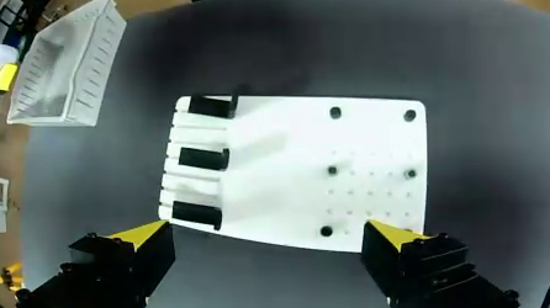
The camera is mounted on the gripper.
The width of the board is 16.0 cm.
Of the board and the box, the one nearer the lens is the board.
